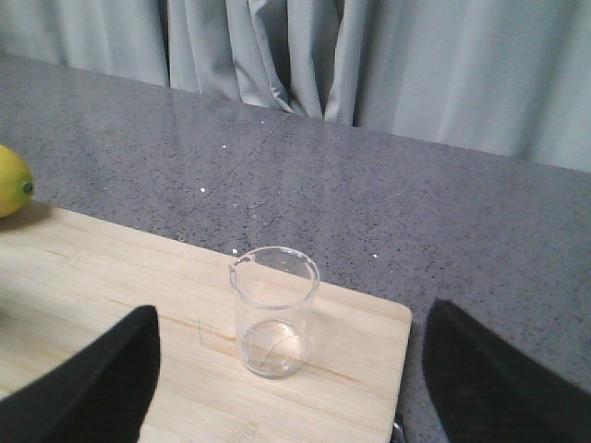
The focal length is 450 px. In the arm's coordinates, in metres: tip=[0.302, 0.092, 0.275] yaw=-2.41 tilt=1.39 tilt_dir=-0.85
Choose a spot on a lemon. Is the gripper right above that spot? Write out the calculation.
Lemon: at (11, 180)
Going straight down, the gripper lands: below the picture
Error right in the picture: about -0.210 m
Error up in the picture: about 0.225 m
Picture right, in the arm's axes = (cos(yaw), sin(yaw)) = (cos(-2.41), sin(-2.41)) = (-0.744, -0.668)
Picture up, in the arm's axes = (-sin(yaw), cos(yaw)) = (0.668, -0.744)
Move = error right * picture right + error up * picture up = -0.210 * (-0.744, -0.668) + 0.225 * (0.668, -0.744) = (0.307, -0.027) m
New position = tip + move = (0.302, 0.092) + (0.307, -0.027) = (0.609, 0.065) m
Length of the move = sqrt(0.307^2 + (-0.027)^2) = 0.308 m
Lined up (within 0.02 m)? 0.308 >= 0.02, so no
